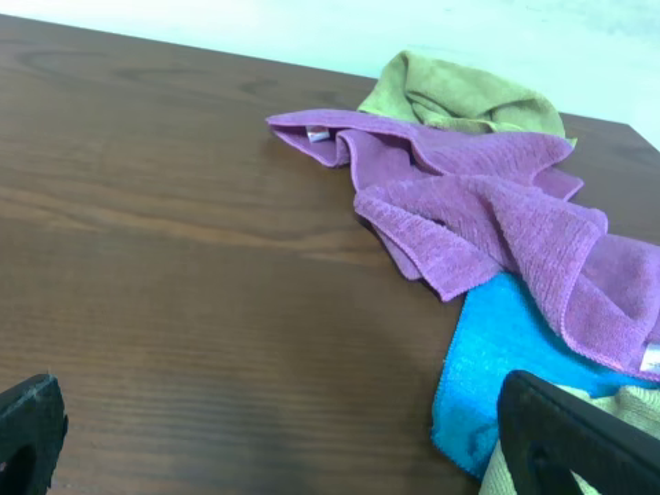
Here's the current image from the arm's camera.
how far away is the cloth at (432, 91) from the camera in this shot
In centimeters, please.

48.0 cm.

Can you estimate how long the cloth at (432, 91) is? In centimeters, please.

19.8 cm.

